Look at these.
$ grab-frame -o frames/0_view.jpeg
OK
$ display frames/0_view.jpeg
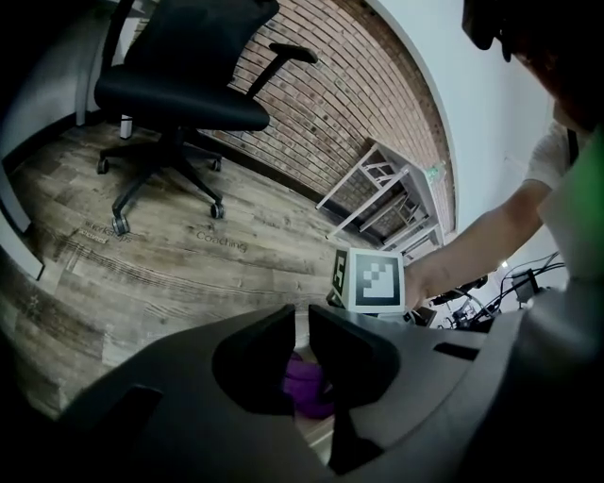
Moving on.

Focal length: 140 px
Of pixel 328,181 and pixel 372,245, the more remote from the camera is pixel 372,245.
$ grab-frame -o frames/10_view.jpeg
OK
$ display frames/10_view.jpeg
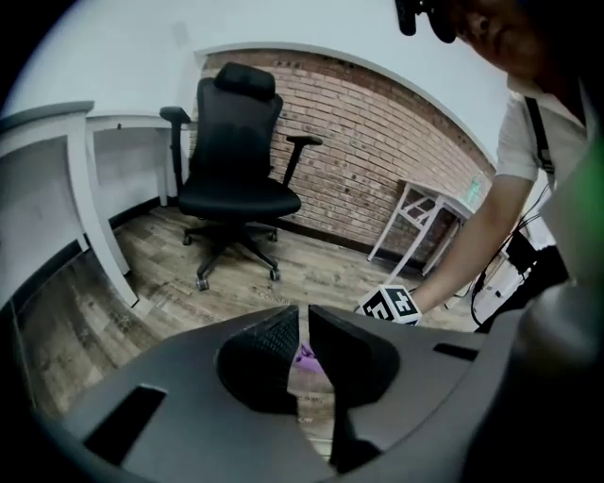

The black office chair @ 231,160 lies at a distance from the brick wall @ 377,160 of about 1004 mm.
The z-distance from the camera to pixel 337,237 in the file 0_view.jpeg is 1169 mm.
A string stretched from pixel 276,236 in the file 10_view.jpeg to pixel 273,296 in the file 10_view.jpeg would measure 497 mm.
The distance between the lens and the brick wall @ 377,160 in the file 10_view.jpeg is 932 mm.
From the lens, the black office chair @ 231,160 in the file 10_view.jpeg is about 711 mm away.
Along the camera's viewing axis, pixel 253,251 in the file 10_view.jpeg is 782 mm out.
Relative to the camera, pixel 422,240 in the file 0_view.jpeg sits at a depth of 2404 mm.
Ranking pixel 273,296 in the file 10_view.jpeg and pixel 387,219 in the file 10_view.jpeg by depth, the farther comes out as pixel 387,219 in the file 10_view.jpeg.
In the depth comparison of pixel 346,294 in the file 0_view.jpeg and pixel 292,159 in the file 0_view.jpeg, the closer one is pixel 346,294 in the file 0_view.jpeg.
